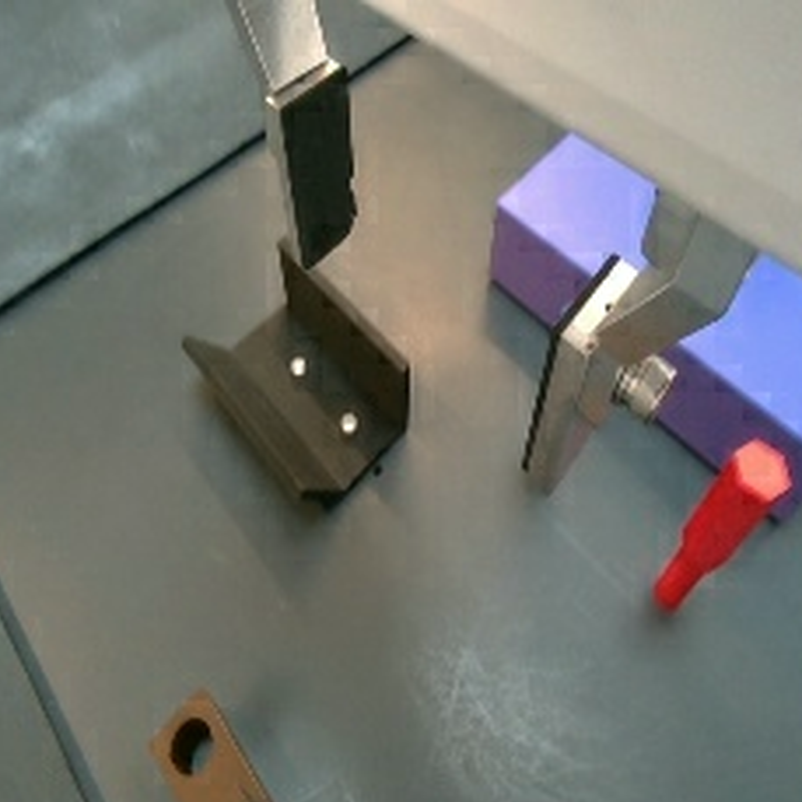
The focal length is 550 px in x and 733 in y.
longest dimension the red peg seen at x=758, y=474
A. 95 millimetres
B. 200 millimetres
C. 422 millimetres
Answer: A
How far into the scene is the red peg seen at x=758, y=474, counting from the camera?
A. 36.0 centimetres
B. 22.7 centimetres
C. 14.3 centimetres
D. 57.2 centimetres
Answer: B
